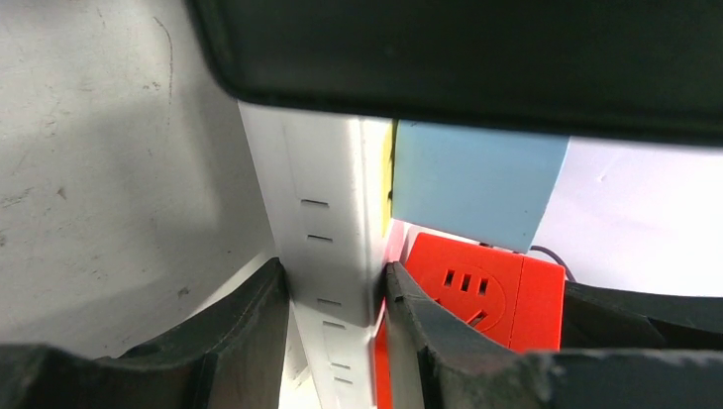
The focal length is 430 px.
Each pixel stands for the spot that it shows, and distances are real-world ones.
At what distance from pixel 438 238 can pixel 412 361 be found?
10.3 cm

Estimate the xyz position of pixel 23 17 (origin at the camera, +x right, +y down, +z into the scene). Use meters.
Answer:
(-0.060, -0.033, 0.074)

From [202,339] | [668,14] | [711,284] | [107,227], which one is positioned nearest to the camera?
[668,14]

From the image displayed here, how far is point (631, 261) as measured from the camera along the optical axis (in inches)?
27.25

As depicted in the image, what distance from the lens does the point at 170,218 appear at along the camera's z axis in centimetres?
11.7

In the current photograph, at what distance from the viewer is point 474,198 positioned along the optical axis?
0.398 feet

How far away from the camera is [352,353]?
0.15 metres

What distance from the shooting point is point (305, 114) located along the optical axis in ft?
0.31

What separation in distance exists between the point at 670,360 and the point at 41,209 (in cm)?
10.7

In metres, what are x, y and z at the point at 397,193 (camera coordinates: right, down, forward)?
(0.011, -0.003, 0.128)

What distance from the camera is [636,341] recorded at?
0.18 meters

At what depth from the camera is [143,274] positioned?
0.379ft

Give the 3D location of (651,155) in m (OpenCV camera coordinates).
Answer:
(0.412, -0.069, 0.617)

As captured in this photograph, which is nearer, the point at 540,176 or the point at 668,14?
the point at 668,14

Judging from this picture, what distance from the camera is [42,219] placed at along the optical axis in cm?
8.8

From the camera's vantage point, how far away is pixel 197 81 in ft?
0.36

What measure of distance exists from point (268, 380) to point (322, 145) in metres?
0.06

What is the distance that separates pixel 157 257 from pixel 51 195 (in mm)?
35

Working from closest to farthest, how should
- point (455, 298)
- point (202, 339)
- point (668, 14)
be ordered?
point (668, 14) → point (202, 339) → point (455, 298)

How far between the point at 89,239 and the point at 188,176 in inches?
1.17

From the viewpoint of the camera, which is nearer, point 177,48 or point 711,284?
point 177,48

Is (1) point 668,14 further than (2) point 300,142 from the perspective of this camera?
No
